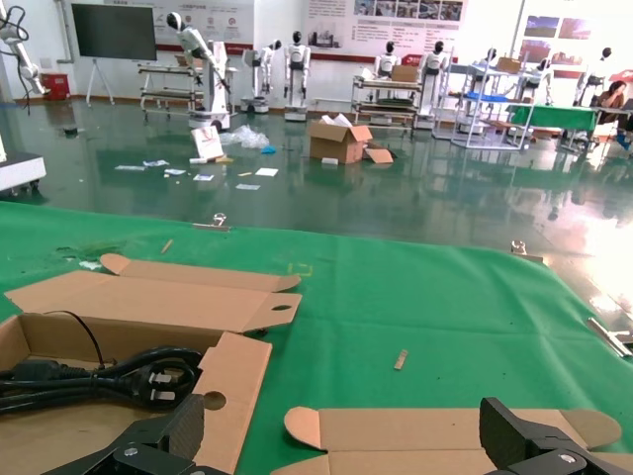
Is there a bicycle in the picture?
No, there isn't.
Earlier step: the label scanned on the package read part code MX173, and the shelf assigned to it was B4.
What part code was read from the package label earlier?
The part code read earlier was MX173.
Compute the depth of the point @ x=229, y=370 in camera coordinates. I need it in cm. No need to be exact. Just the number.
34
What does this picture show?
A gripper's view of a green-covered table with open cardboard boxes and a coiled black cable, in a large room with several white robots in the background.
